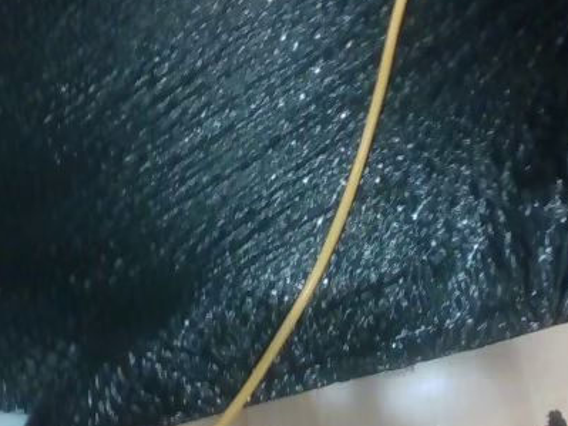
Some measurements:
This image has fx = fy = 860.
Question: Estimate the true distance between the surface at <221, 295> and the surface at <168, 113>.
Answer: 4.3 in

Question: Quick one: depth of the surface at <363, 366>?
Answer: 18.3 in

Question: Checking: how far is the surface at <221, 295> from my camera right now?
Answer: 18.8 in

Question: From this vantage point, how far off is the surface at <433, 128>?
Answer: 19.1 in

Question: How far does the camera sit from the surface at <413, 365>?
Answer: 20.4 in

